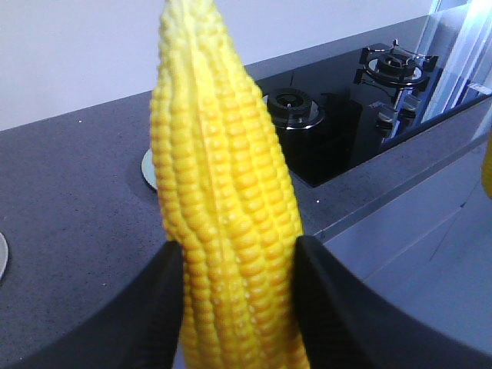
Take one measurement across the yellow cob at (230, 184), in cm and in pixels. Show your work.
Real size ~ 4.1 cm
Endpoints: (159, 196), (288, 176)
Size in the image = sqrt((288 - 159)**2 + (196 - 176)**2) = 131 px
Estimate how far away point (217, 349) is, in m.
0.112
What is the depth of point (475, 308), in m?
1.398
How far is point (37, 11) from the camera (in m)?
0.718
